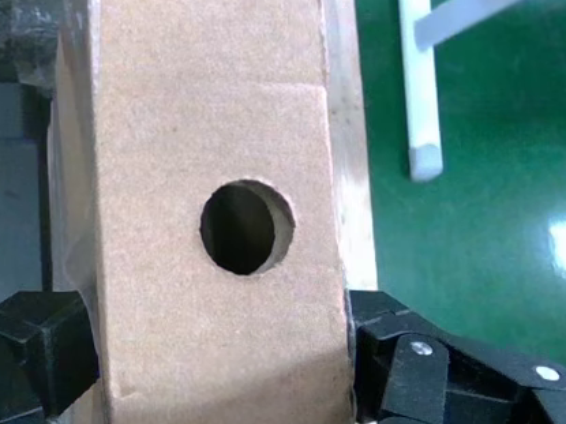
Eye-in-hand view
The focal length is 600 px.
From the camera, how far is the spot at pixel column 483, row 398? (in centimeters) ~11.4 centimeters
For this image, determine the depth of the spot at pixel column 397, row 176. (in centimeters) ~114.4 centimeters
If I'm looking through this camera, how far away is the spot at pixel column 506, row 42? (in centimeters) ~121.6 centimeters
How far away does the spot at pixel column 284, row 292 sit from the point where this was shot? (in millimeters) ~123 millimeters
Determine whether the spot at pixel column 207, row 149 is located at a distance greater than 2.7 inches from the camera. Yes
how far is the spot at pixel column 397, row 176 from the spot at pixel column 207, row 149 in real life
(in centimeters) ~104.8 centimeters
